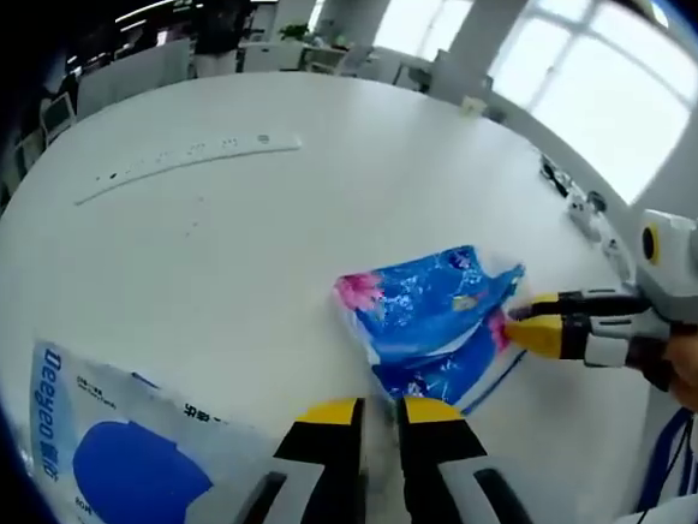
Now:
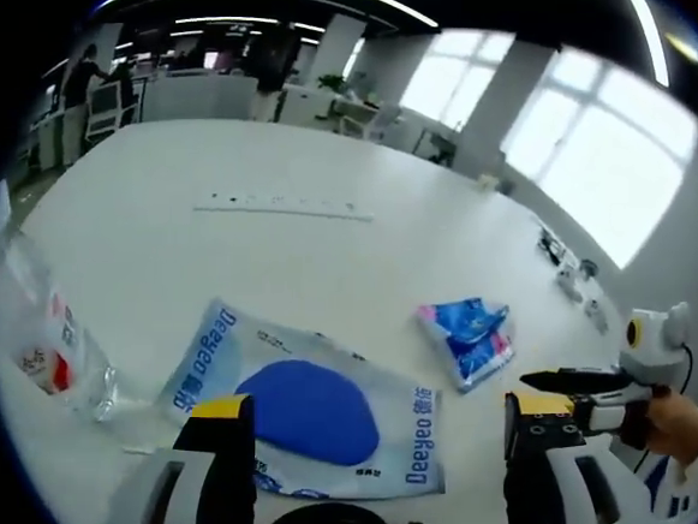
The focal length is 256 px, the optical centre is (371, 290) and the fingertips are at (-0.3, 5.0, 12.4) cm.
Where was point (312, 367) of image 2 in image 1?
[137, 429]
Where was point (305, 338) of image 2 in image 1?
[125, 383]
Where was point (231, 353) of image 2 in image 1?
[64, 411]
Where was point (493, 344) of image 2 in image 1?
[493, 335]
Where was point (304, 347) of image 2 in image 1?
[126, 398]
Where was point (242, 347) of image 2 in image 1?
[71, 402]
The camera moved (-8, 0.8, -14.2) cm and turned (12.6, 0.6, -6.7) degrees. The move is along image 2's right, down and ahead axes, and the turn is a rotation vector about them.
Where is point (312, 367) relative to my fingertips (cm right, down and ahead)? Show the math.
Same point in image 1: (137, 429)
Lens distortion: too large to triangulate
Depth by eye ≈ 19.3 cm
Right of the camera ≈ -4.7 cm
Down from the camera ≈ 6.1 cm
Offset = (right, down, depth) - fingertips = (-4.7, 6.1, 19.3) - (-0.3, 5.0, 12.4) = (-4.4, 1.1, 6.9) cm
Is that point where the fingertips would close? no
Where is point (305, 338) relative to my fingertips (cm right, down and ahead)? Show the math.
Same point in image 1: (125, 383)
Lens distortion: too large to triangulate
Depth by eye ≈ 20.8 cm
Right of the camera ≈ -5.6 cm
Down from the camera ≈ 4.1 cm
Offset = (right, down, depth) - fingertips = (-5.6, 4.1, 20.8) - (-0.3, 5.0, 12.4) = (-5.3, -0.9, 8.4) cm
Is that point where the fingertips would close? no
